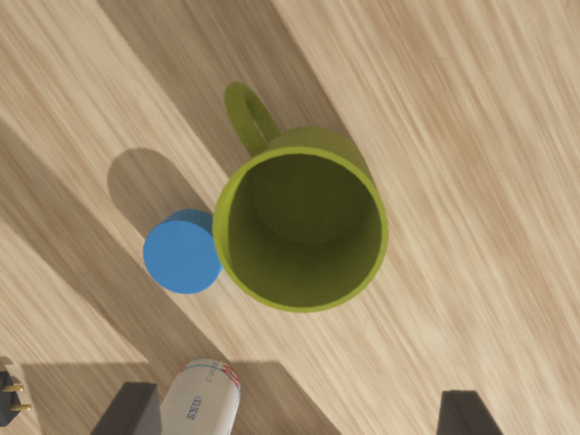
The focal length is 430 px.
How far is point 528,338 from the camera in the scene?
0.999 ft

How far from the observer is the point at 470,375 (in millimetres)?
318

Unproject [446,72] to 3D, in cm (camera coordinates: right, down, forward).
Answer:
(9.4, -8.7, 25.7)

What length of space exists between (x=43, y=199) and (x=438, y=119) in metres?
0.278

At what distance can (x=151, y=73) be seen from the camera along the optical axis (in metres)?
0.273

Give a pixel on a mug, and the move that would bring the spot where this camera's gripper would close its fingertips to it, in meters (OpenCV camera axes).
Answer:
(297, 213), offset (0.003, -0.058, 0.166)

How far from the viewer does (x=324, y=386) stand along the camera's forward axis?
333 millimetres

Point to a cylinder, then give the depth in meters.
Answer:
(183, 252), 0.282 meters

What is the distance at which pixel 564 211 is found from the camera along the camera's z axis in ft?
0.902

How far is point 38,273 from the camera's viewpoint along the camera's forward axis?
0.327 metres

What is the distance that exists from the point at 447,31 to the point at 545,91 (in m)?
0.070

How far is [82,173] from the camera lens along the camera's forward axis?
299 mm

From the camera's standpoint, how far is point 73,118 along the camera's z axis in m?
0.287

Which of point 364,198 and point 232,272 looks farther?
point 364,198

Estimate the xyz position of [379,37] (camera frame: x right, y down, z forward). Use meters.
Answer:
(0.053, -0.107, 0.254)

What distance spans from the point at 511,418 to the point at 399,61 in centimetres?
27.8

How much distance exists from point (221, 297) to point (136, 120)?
0.139 metres

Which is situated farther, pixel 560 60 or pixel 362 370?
pixel 362 370
